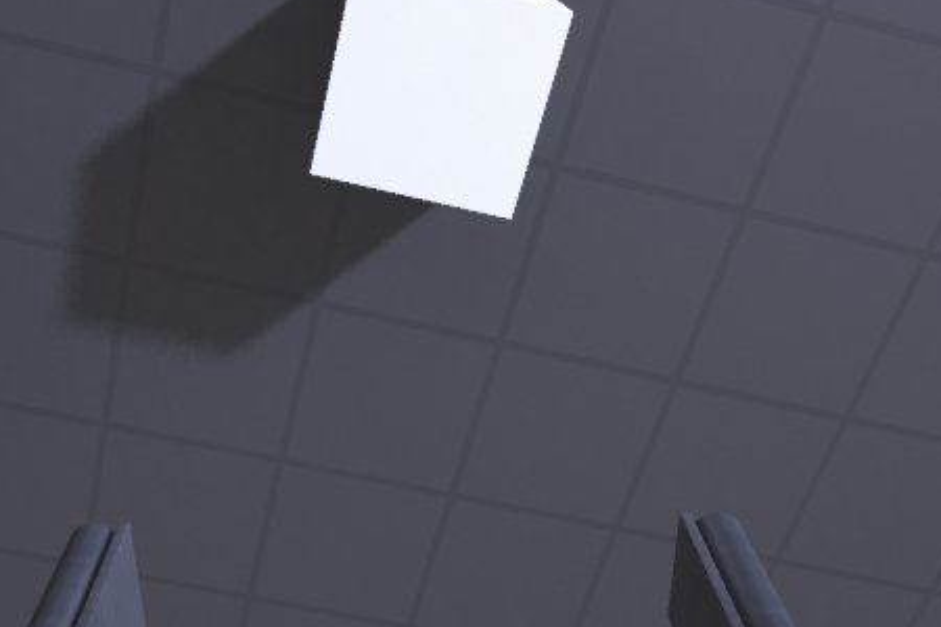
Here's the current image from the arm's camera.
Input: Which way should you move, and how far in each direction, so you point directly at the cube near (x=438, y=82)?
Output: 0.6 cm right, 6.2 cm up
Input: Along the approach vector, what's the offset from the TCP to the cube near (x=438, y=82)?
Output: 5.7 cm
